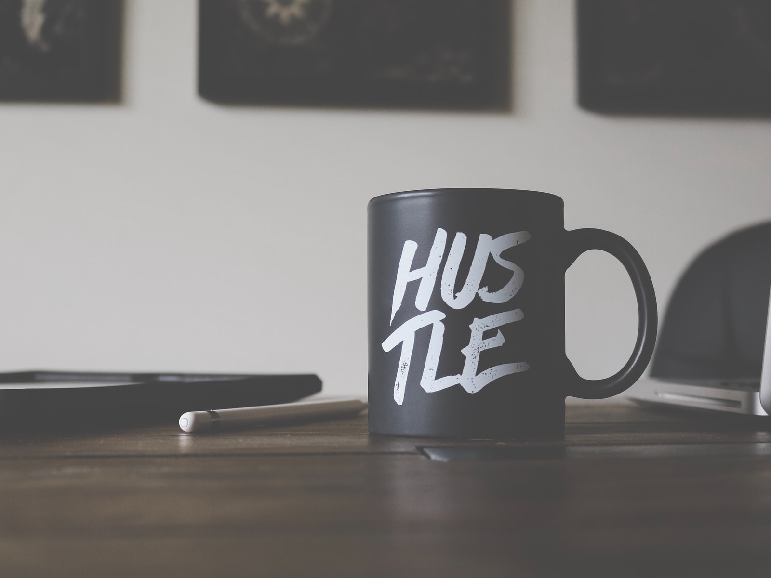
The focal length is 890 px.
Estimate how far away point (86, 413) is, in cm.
37.9
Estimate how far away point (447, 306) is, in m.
0.353
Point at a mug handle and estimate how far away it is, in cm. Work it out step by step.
Position in the image: (644, 312)
Opposite edges: (613, 233), (619, 392)
Apparent span = √((619 - 613)² + (392 - 233)²) = 159 px
Physical span ≈ 6.5 cm
Distance from the camera = focal length × physical span / apparent span = 890 × 6.5 / 159 = 36.4 cm
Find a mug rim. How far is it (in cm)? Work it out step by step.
Position in the image: (448, 191)
Opposite edges: (369, 201), (560, 197)
Apparent span = √((560 - 369)² + (201 - 197)²) = 191 px
Physical span ≈ 7.9 cm
Distance from the camera = focal length × physical span / apparent span = 890 × 7.9 / 191 = 36.8 cm
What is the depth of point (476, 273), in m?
0.353
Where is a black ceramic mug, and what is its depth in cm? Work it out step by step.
Position in the image: (482, 313)
Opposite edges: (368, 244), (615, 394)
Apparent span = √((615 - 368)² + (394 - 244)²) = 289 px
Physical span ≈ 11.6 cm
Distance from the camera = focal length × physical span / apparent span = 890 × 11.6 / 289 = 35.7 cm
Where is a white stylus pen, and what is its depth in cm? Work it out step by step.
Position in the image: (270, 413)
Opposite edges: (179, 422), (366, 404)
Apparent span = √((366 - 179)² + (422 - 404)²) = 188 px
Physical span ≈ 8.6 cm
Distance from the camera = focal length × physical span / apparent span = 890 × 8.6 / 188 = 40.7 cm
